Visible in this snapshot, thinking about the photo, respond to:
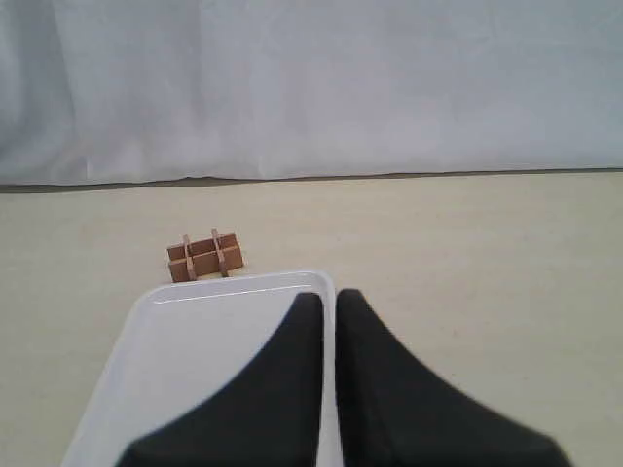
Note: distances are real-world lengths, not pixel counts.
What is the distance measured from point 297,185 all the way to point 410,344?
1.180 feet

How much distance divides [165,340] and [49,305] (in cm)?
15.6

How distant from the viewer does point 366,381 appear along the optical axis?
75mm

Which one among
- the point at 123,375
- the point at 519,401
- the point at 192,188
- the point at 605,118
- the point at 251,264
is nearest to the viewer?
the point at 519,401

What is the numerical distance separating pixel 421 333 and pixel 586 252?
0.676ft

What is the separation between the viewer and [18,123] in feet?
2.402

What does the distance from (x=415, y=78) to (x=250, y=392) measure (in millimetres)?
600

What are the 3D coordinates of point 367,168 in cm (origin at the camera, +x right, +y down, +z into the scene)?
(8.2, -6.5, 68.6)

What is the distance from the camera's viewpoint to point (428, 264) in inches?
19.40

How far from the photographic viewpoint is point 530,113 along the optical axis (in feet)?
2.020

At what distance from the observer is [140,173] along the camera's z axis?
745 millimetres

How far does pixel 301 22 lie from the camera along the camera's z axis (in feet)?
1.978

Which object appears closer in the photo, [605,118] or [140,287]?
[140,287]

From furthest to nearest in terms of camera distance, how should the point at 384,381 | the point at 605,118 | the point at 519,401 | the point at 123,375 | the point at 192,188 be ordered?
the point at 192,188 > the point at 605,118 > the point at 123,375 > the point at 519,401 > the point at 384,381

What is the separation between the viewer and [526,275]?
45.8 centimetres

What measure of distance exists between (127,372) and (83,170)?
1.499ft

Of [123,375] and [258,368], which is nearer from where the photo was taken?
[258,368]

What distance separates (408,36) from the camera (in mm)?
595

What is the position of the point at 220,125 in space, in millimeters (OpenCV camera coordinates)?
(-129, -127, 687)

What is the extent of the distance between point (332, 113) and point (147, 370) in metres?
0.406

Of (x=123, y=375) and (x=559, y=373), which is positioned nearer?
(x=559, y=373)

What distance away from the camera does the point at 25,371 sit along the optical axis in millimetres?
416

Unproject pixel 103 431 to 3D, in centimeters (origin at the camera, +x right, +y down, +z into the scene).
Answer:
(-14.9, 15.7, 35.0)
